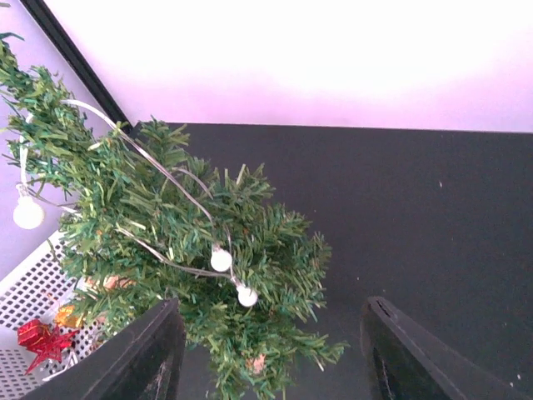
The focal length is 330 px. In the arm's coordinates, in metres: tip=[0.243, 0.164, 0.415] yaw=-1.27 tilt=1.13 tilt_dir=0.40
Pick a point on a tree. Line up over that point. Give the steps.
Tree: pixel (146, 228)
Spot straight below the gripper: below the picture
Gap right in the picture ~ -0.100 m
Gap up in the picture ~ 0.086 m
Picture right, in the arm's axes = (cos(yaw), sin(yaw)) = (cos(-1.27), sin(-1.27)) = (0.296, -0.955)
Picture up, in the arm's axes = (-sin(yaw), cos(yaw)) = (0.955, 0.296)
Move = gap right * picture right + gap up * picture up = -0.100 * (0.296, -0.955) + 0.086 * (0.955, 0.296) = (0.053, 0.121) m
New position = tip + move = (0.243, 0.164) + (0.053, 0.121) = (0.296, 0.285) m
Distance to move = sqrt(0.053**2 + 0.121**2) = 0.132 m
Lined up before moving (within 0.02 m)? 0.132 >= 0.02, so no
